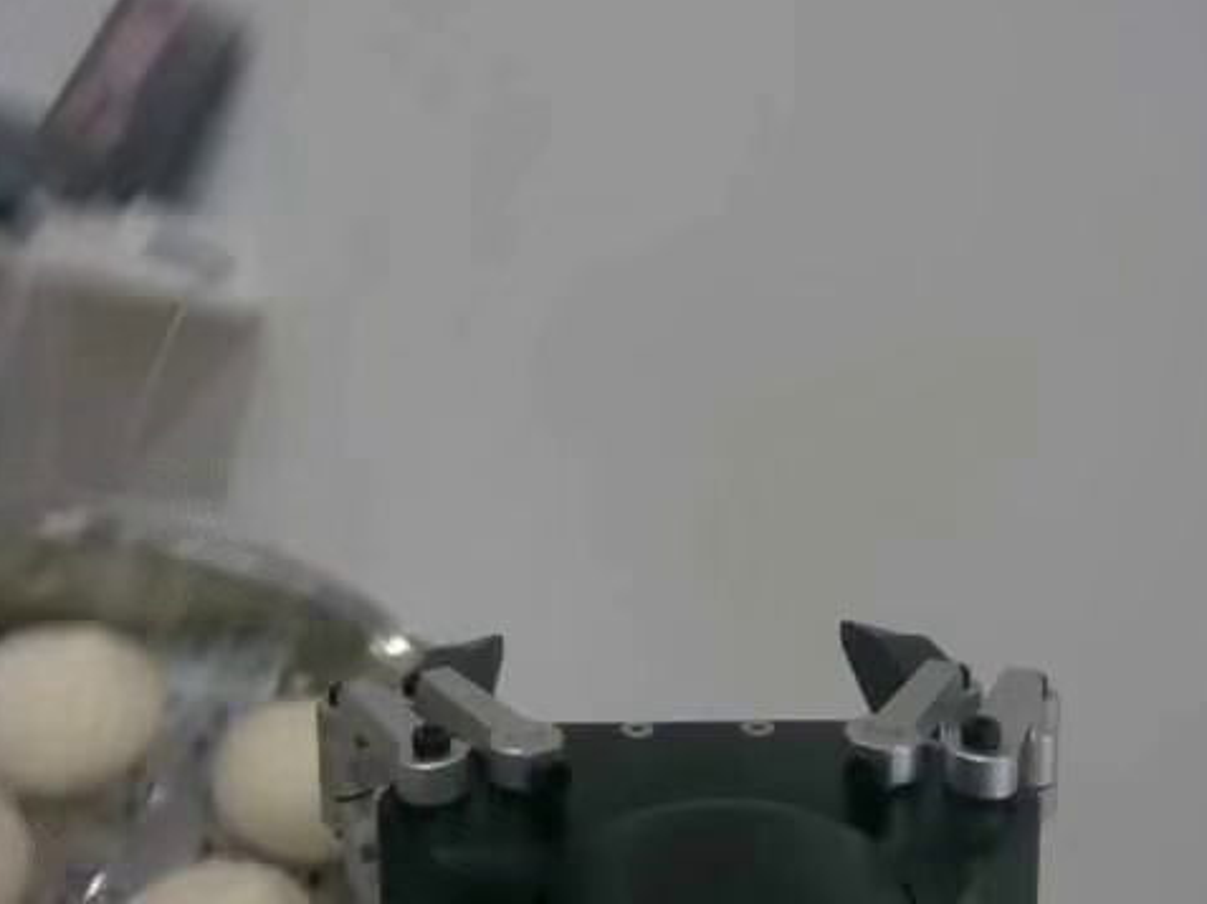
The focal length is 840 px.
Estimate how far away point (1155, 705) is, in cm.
38.9
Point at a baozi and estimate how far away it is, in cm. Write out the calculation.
Position in the image: (54, 710)
Opposite edges: (53, 626), (53, 793)
Span in the image = 793 - 626 = 167 px
True span ≈ 6.8 cm
Depth = focal length · true span / span in the image = 840 · 6.8 / 167 = 34.2 cm
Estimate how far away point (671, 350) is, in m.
0.582
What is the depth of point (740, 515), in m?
0.536
